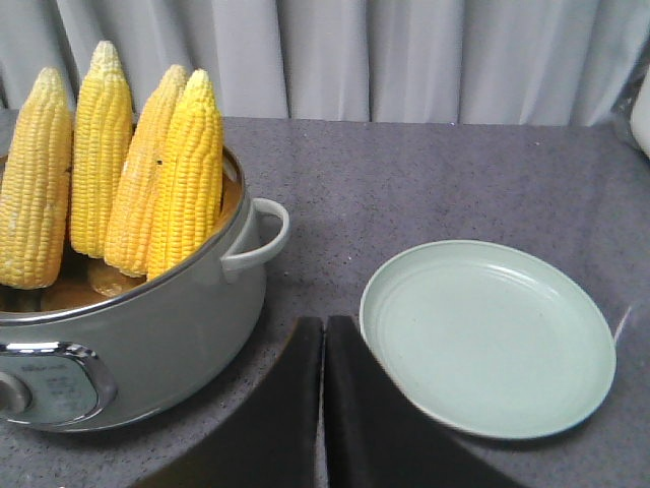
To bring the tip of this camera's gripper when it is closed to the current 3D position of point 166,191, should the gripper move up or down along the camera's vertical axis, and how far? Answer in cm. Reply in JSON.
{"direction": "up", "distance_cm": 5.9}

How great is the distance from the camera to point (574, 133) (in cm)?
71.3

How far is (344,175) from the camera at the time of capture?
651 mm

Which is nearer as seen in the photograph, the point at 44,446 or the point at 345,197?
the point at 44,446

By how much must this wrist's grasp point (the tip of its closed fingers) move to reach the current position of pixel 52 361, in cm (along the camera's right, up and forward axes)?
(-16.0, -4.7, 17.9)

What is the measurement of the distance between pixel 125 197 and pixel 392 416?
1.233ft

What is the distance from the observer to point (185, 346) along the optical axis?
13.57 inches

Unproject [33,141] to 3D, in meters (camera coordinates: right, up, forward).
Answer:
(-0.232, 0.070, 0.404)

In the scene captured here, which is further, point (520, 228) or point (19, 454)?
point (520, 228)

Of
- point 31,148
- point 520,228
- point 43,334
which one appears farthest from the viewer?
point 520,228

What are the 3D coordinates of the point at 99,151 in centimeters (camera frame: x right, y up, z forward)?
(-18.7, 6.5, 42.1)

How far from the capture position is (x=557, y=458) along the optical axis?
0.35 metres

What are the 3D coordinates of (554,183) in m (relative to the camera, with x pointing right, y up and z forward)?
(0.280, 0.057, 0.620)

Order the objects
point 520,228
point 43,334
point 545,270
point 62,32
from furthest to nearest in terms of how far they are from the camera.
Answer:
point 62,32
point 520,228
point 545,270
point 43,334

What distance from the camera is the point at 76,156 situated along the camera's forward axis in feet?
1.39

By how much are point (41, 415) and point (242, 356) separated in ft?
0.51

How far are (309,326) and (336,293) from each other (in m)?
0.38

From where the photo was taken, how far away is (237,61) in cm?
72.9

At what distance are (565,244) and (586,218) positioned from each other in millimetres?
60

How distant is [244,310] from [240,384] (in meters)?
0.07

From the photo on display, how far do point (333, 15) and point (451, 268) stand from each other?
397 mm

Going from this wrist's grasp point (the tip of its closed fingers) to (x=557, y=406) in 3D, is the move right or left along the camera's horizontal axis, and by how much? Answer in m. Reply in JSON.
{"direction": "right", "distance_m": 0.168}

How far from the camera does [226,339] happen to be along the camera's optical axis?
378 millimetres

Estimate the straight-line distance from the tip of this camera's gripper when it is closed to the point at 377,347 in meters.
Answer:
0.30

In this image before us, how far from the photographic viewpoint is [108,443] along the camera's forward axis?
373 mm

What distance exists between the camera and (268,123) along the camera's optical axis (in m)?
0.77

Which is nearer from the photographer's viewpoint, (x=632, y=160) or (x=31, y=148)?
(x=31, y=148)
